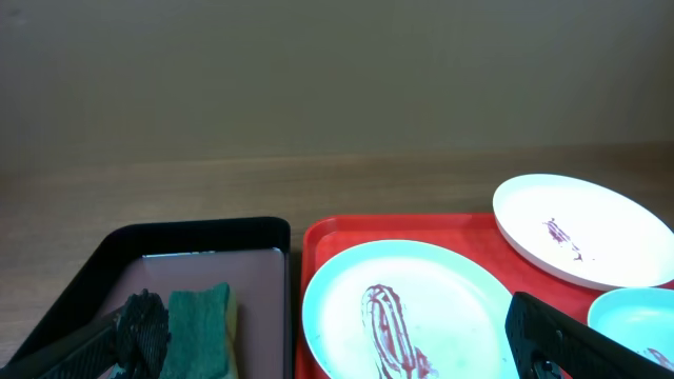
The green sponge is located 21 centimetres from the end effector's fingertips.
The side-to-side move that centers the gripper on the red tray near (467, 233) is 16 centimetres to the right.
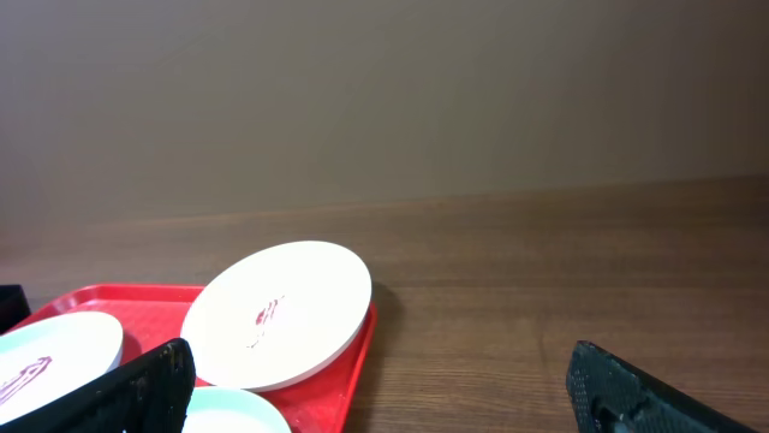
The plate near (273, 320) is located 32 centimetres from the end effector's fingertips.
